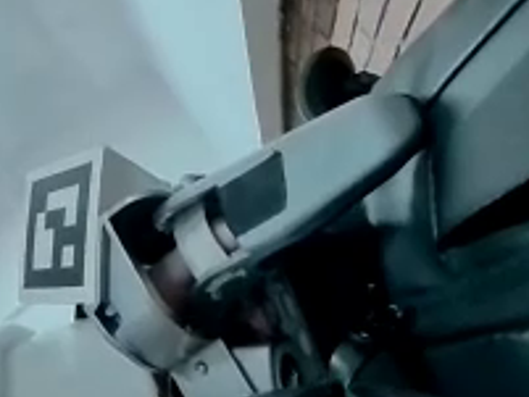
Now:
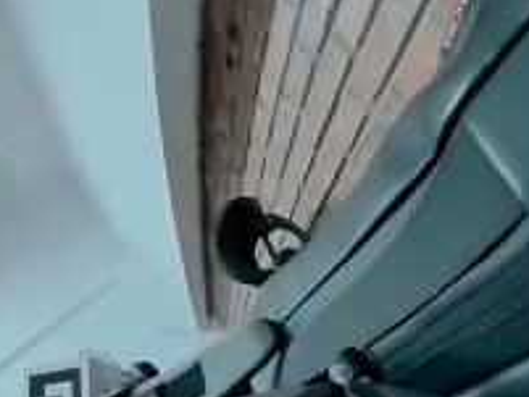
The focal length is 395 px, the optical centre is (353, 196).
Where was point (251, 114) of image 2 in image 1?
out of view
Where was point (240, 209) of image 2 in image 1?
[328, 63]
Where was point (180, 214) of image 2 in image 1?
[260, 90]
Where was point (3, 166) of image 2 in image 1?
[81, 61]
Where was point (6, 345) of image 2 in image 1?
hidden
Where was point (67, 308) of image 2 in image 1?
hidden
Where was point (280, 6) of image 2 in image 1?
out of view
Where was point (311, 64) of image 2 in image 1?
out of view
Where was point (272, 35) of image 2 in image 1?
out of view
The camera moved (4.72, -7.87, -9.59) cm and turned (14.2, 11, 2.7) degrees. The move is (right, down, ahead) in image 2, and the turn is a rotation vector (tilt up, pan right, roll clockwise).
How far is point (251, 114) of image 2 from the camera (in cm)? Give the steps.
In image 1: out of view, so can't triangulate
Depth by eye: about 80.4 cm
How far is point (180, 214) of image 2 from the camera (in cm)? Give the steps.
In image 1: (260, 90)
Lens distortion: too large to triangulate
Depth by eye: about 118.6 cm
